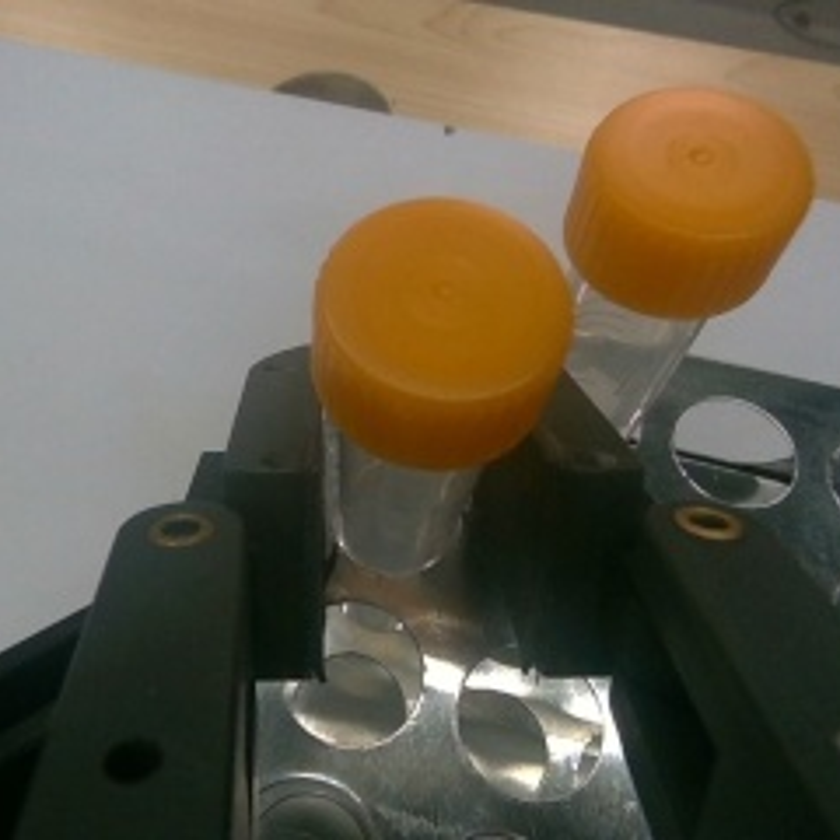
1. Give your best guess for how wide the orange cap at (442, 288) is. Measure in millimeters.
19 millimeters wide.
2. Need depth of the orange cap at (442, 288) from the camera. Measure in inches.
2.3 inches.
